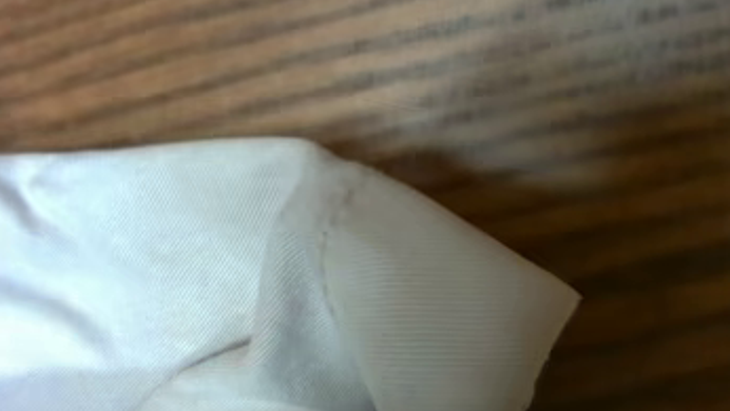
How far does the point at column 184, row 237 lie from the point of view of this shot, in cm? 10.6
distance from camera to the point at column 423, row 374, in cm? 9.1
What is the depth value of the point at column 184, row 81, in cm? 10.4
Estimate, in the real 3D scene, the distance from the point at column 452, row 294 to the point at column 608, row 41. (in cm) 3.9
